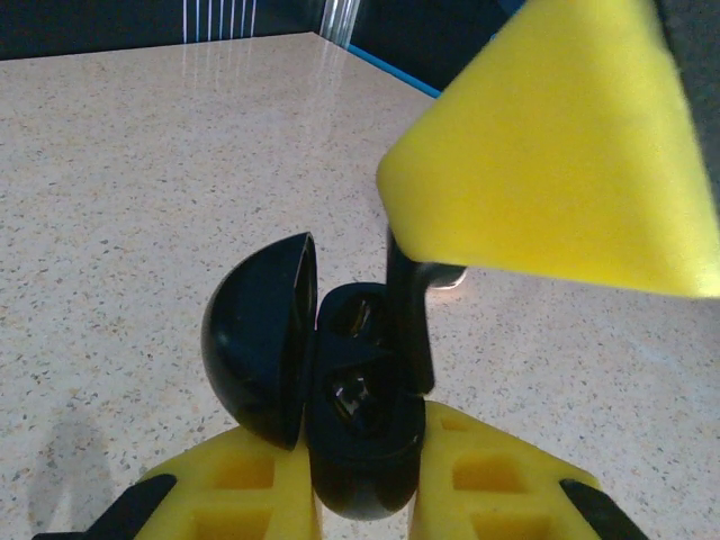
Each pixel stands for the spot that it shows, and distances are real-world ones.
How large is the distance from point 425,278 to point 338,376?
0.97 inches

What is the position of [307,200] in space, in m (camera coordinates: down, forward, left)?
(-0.057, 0.367, 0.044)

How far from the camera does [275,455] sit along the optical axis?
6.6 centimetres

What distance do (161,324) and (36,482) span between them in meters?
0.091

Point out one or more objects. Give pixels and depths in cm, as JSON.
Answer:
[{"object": "slim black earbud", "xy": [410, 304], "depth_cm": 6.9}]

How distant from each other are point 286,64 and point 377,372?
576mm

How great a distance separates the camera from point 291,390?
68 mm

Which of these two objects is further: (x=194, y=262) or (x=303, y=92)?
(x=303, y=92)

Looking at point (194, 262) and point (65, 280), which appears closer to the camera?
point (65, 280)

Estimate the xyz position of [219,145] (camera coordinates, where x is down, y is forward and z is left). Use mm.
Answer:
(-111, 390, 125)

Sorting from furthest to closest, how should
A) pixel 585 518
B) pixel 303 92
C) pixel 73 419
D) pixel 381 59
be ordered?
pixel 381 59 > pixel 303 92 > pixel 73 419 > pixel 585 518

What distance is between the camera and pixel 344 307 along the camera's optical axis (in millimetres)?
94

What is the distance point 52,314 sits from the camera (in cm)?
23.1

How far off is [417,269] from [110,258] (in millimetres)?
260

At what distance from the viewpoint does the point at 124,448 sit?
0.640ft

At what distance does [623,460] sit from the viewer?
26.5cm

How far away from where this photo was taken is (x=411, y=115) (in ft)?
1.835

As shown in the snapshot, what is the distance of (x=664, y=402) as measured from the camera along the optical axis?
1.020 ft
